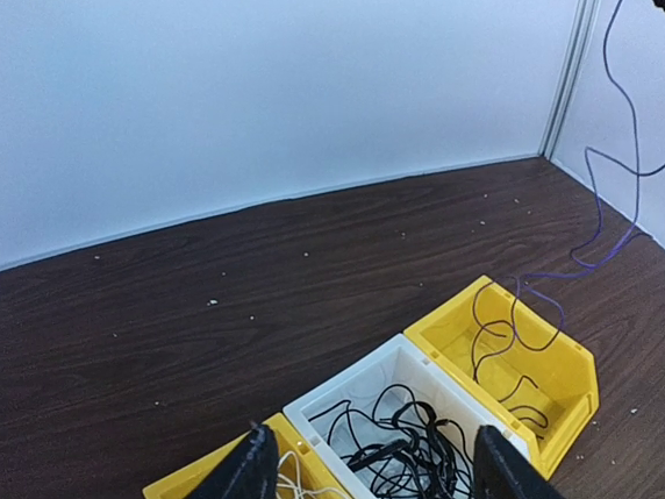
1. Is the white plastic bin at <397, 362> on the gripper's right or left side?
right
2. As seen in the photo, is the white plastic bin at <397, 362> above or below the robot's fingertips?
above
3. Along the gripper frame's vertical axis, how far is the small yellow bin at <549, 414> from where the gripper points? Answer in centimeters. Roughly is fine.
down 22 cm
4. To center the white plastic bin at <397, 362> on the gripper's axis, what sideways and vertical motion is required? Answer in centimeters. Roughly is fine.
right 2 cm, down 14 cm
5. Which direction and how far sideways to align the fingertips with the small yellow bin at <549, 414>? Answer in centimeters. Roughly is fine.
right 18 cm
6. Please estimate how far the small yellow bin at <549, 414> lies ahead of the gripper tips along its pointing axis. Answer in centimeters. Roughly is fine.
18 cm
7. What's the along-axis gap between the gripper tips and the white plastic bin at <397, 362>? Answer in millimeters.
193 mm
